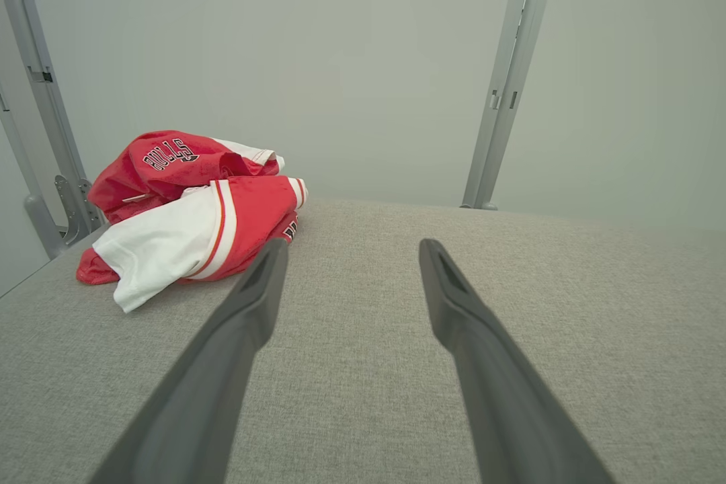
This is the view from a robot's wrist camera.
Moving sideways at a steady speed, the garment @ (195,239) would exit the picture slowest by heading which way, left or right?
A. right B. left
A
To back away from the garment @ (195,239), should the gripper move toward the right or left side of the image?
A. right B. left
A
